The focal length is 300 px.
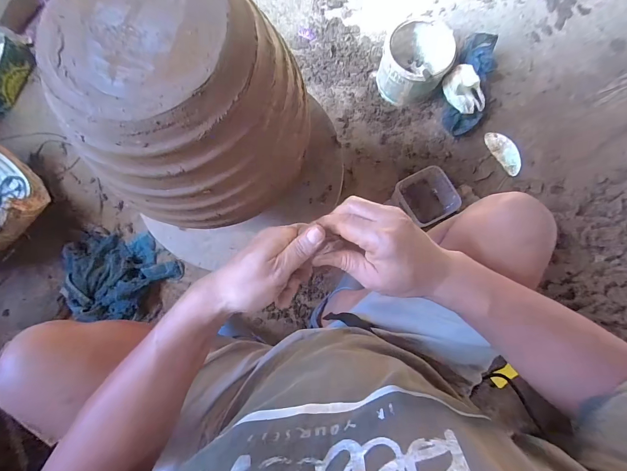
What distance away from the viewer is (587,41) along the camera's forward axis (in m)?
0.88

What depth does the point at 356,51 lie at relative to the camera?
0.90 metres

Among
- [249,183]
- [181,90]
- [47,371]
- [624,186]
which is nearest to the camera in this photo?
[181,90]

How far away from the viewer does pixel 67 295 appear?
74.8cm

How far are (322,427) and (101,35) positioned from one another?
386 millimetres

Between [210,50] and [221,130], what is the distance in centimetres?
6.3

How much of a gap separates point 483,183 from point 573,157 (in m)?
0.28

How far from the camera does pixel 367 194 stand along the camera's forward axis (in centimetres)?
85.9

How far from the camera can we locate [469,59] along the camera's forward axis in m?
0.81

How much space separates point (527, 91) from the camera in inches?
32.96

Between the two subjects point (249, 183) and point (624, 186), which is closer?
point (249, 183)

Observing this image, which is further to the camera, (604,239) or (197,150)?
(604,239)

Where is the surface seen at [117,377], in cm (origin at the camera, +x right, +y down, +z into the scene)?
(-18.9, 13.6, 28.8)

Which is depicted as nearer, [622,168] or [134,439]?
[134,439]

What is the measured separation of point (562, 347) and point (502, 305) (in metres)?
0.07

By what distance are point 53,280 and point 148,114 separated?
2.731 ft

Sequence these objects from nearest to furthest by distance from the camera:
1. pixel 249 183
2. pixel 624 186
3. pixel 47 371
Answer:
pixel 249 183
pixel 47 371
pixel 624 186

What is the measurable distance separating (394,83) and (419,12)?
329mm

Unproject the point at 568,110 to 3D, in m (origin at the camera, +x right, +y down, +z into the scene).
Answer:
(0.730, -0.358, 0.857)

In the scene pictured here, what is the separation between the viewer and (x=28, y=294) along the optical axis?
80.1cm

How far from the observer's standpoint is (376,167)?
33.59 inches

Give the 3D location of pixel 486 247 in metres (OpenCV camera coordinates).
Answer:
(0.253, 0.018, 0.436)

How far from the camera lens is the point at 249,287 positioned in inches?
11.05
